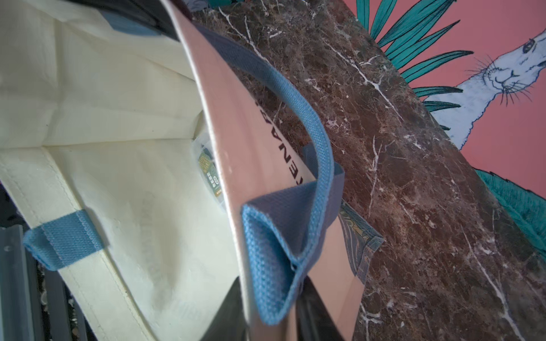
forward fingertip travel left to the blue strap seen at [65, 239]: 6.6 cm
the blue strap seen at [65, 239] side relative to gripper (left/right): Left
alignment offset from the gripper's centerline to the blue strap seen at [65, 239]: 18.7 cm to the left / 3.8 cm down
